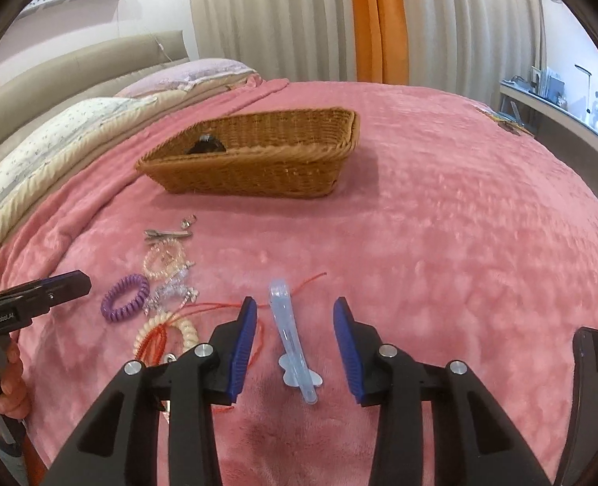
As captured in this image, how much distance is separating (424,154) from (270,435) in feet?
1.264

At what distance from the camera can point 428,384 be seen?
0.204 feet

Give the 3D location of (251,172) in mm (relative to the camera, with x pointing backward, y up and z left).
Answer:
(-235, 71, 47)

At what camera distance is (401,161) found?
1.000 feet

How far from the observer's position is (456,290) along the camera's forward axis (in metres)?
0.149

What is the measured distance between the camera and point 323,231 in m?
0.211

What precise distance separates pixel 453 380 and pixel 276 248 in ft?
0.540

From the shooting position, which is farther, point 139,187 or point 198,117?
point 198,117

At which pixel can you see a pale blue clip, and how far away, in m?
[292,337], 0.137 m

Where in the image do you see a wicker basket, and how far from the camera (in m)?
[257,164], 0.221 m

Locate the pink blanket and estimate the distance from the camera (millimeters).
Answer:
(454,247), 179 millimeters

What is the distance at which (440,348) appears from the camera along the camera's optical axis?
121 millimetres

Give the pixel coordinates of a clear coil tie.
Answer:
(164, 261)

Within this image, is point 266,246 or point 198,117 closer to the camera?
point 266,246

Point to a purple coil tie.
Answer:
(124, 297)

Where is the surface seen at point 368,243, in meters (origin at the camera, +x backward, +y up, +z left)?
(-0.194, 0.000, -0.057)

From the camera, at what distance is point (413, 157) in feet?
1.022

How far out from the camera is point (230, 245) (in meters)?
0.211

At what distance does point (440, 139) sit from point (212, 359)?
1.591ft

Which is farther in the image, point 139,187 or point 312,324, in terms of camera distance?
point 139,187

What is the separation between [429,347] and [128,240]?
0.310 metres

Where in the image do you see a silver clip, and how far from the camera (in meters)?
(165,234), 0.228 meters

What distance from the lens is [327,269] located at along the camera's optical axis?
179mm
